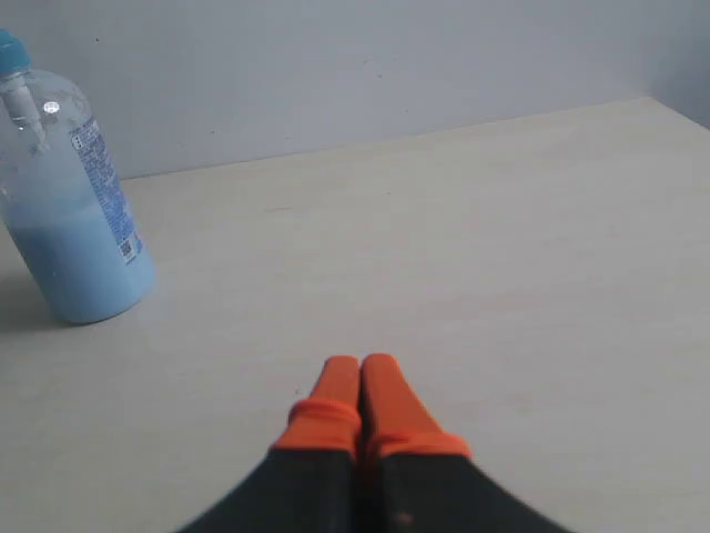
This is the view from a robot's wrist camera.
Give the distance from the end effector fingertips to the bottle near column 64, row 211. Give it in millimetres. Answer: The Euclidean distance from the gripper fingertips to the bottle near column 64, row 211 is 359 mm.
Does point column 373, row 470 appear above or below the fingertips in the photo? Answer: Point column 373, row 470 appears below the fingertips in the photo.
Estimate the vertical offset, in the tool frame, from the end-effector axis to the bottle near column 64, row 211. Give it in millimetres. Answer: The gripper's vertical error to the bottle near column 64, row 211, expressed in its own frame, is 44 mm down.
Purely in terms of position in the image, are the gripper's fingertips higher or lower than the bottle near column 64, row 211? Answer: In the image, the gripper's fingertips appear lower than the bottle near column 64, row 211.
